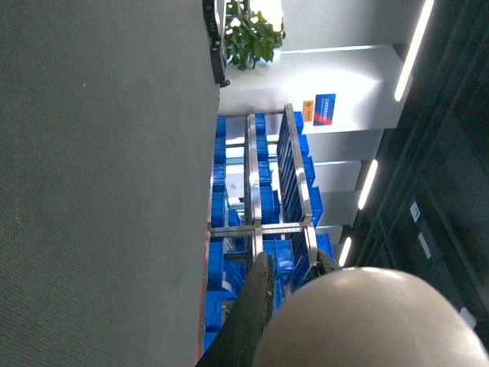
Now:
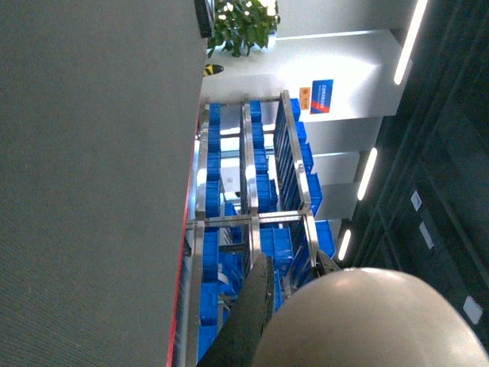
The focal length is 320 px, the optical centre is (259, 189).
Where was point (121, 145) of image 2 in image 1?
[169, 219]
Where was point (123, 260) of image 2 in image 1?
[172, 306]
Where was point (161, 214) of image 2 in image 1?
[191, 258]
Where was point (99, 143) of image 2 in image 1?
[159, 225]
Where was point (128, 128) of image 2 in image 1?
[172, 202]
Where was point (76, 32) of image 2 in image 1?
[148, 154]
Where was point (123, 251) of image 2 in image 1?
[171, 298]
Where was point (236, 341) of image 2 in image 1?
on the gripper
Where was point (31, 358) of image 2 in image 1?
out of view
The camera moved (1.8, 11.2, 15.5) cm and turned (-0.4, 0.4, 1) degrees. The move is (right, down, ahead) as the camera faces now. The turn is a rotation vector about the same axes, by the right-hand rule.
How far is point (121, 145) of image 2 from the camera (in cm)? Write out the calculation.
In image 1: (169, 219)
Lens distortion: small
Without the rotation = (169, 219) rotated by (0.4, -0.4, -1) degrees = (167, 218)
Shift in y = 218 - 145 = 73 px
Pixels from centre = 218 - 189 = 29 px
Depth = (focal length * move down - pixels from centre * move ahead) / shift = (320 * 11.2 - 29 * 15.5) / 73 = (3584 - 449.5) / 73 = 3134.5 / 73 = 42.9 cm
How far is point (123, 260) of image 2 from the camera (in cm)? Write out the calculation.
In image 1: (172, 306)
Lens distortion: small
Without the rotation = (172, 306) rotated by (0.4, -0.4, -1) degrees = (172, 305)
Shift in x = 172 - 123 = 49 px
Pixels from centre = 172 - 259 = -87 px
Depth = (focal length * move right - pixels from centre * move ahead) / shift = (320 * 1.8 - (-87) * 15.5) / 49 = (576 - (-1348.5)) / 49 = 1924.5 / 49 = 39.3 cm
